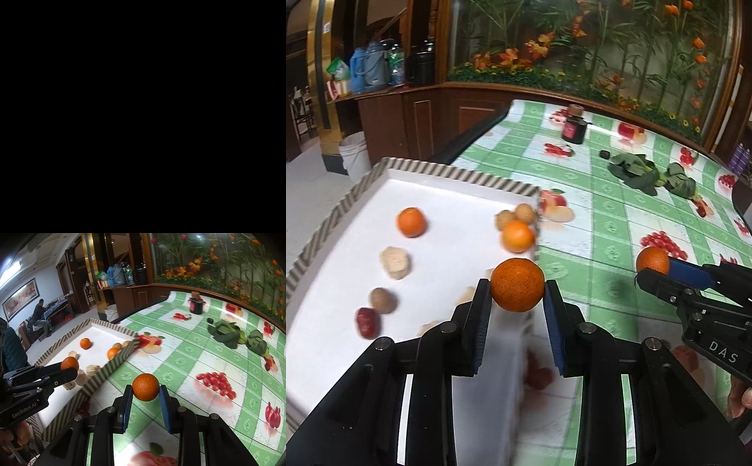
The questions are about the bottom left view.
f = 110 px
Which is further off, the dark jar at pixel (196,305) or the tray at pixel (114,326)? dark jar
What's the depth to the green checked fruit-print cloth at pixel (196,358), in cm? 23.1
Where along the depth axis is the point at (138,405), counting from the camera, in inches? 6.9
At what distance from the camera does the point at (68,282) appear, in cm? 272.0
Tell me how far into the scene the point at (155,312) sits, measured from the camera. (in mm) 425
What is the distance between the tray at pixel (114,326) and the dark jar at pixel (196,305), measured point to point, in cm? 32.5
